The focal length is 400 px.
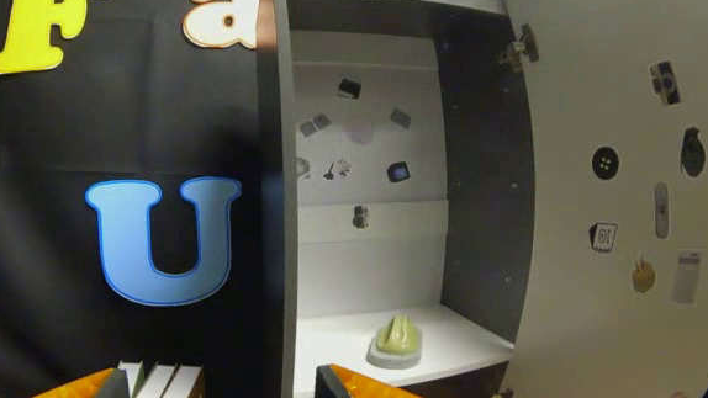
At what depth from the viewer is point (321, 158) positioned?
745mm

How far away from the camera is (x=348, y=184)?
0.761m

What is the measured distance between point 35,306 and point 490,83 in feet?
3.360

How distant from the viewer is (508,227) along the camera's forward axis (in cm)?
62.0

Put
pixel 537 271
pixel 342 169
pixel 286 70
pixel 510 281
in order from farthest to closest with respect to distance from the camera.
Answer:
1. pixel 342 169
2. pixel 510 281
3. pixel 537 271
4. pixel 286 70

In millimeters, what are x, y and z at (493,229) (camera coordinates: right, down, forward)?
(250, 60, 662)

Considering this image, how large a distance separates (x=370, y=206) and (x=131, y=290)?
20.84 inches

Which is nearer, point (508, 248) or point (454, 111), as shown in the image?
point (508, 248)

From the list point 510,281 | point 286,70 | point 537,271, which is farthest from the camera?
point 510,281

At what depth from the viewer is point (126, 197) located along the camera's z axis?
27.47 inches

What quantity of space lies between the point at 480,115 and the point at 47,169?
0.859 m

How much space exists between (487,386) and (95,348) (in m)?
0.791

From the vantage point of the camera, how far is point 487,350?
0.569m

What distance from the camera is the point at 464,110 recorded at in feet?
2.418

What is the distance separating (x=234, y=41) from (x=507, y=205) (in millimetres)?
675

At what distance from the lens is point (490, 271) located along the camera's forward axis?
66.7 centimetres

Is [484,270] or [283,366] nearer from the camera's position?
[283,366]

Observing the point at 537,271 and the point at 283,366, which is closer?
the point at 283,366

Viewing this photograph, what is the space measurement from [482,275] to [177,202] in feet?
2.040

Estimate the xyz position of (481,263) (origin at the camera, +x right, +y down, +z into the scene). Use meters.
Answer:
(0.241, 0.129, 0.695)

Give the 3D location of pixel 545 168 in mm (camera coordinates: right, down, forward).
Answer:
(277, -44, 512)

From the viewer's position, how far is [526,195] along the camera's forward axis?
0.574 m

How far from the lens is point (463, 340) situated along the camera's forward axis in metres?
0.617
